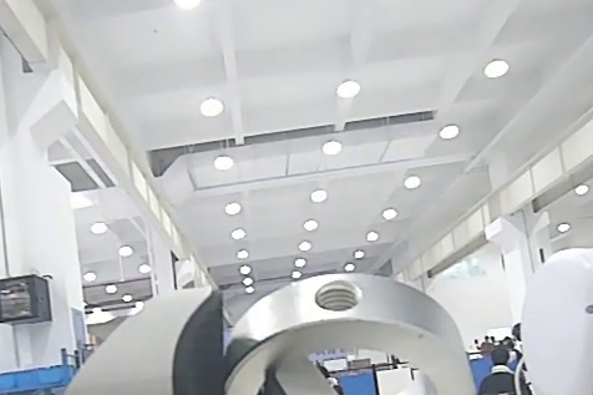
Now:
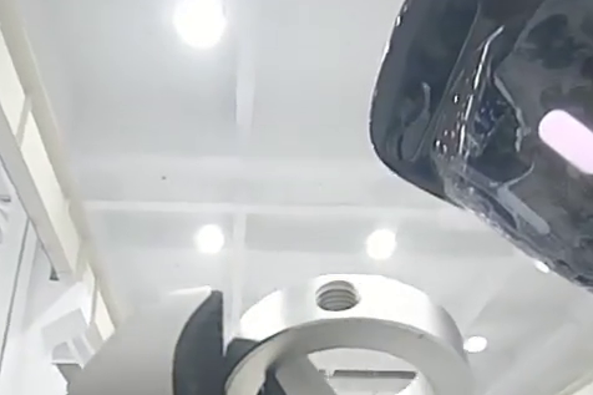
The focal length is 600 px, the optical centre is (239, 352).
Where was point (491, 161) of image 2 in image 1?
out of view
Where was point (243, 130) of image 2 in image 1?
out of view
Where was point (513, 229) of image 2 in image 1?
out of view
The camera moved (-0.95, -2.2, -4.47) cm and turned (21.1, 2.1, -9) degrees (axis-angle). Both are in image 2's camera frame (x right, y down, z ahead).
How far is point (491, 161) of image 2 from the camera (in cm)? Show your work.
Match in image 1: out of view, so can't triangulate
Depth by eye ≈ 30.0 cm
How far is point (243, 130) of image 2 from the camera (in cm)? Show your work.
Match in image 1: out of view, so can't triangulate
Depth by eye ≈ 498.8 cm
